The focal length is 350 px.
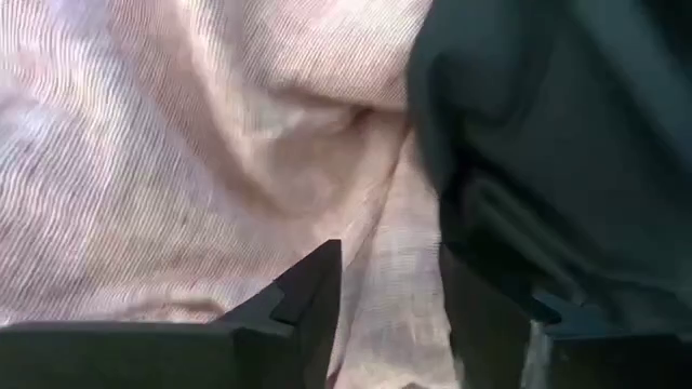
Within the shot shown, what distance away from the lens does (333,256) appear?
9.4 cm

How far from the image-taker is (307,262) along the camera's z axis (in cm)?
8.8

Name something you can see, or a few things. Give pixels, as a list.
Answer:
- pink cloth (216,162)
- black garment (562,130)

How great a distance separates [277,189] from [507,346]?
3.30 inches

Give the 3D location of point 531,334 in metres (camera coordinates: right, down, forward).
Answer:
(0.031, 0.023, 0.058)

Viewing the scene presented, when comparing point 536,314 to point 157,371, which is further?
point 536,314

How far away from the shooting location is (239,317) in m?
0.062

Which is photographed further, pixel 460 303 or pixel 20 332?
pixel 460 303

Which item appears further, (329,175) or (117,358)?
(329,175)

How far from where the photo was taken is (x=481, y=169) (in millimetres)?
112

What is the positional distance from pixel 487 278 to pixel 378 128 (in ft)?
0.209

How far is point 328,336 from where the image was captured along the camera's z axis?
0.086 m

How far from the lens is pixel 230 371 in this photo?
3.6 centimetres

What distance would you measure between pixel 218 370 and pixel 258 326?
23mm

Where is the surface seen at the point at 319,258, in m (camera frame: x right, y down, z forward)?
(-0.008, 0.015, 0.090)

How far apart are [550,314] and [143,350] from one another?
0.205ft

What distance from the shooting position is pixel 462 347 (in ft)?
0.285

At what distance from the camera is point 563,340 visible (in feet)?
0.168
